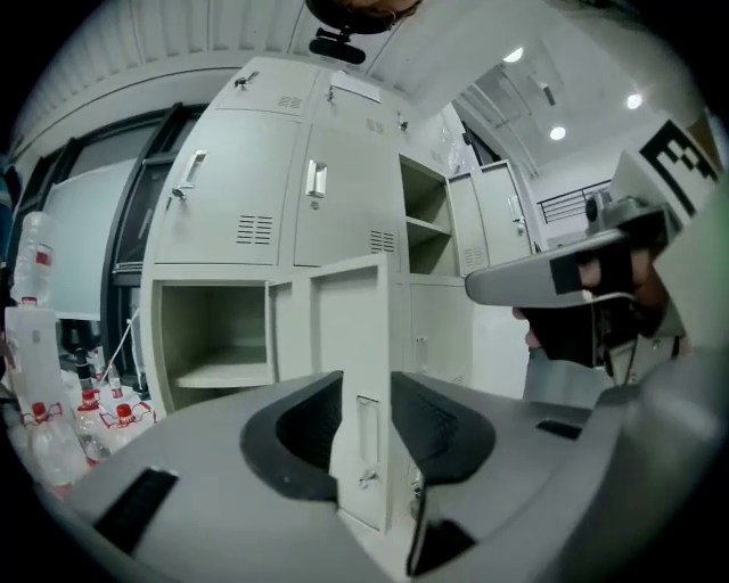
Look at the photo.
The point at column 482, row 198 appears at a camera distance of 508 mm.
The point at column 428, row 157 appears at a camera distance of 548 mm.
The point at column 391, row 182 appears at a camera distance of 448 mm.
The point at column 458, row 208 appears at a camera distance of 578 mm.
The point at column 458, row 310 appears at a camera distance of 548 mm.
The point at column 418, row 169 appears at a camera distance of 541 mm.
